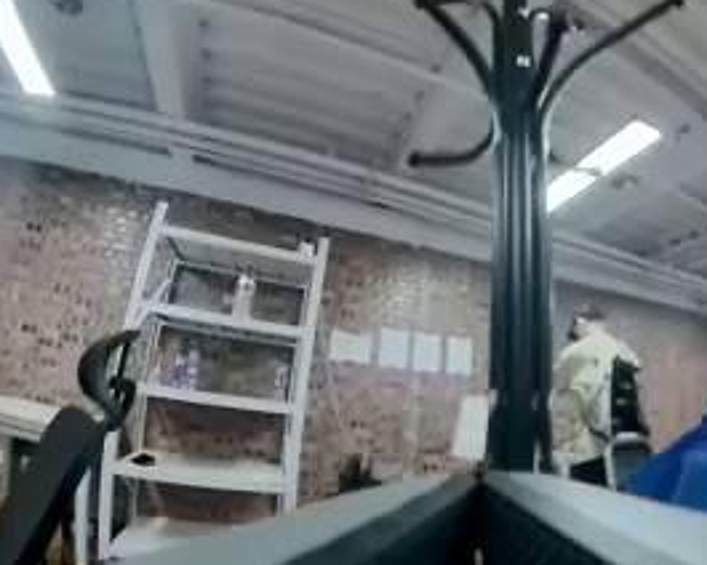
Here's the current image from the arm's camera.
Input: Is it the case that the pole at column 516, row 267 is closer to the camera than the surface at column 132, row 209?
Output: yes
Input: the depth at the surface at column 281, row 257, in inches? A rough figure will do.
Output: 88
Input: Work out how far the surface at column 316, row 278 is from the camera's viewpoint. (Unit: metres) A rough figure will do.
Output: 2.27
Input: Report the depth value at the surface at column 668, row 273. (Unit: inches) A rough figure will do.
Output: 125
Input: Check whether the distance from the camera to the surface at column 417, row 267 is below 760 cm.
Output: yes
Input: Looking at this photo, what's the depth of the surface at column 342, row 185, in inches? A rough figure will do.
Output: 109
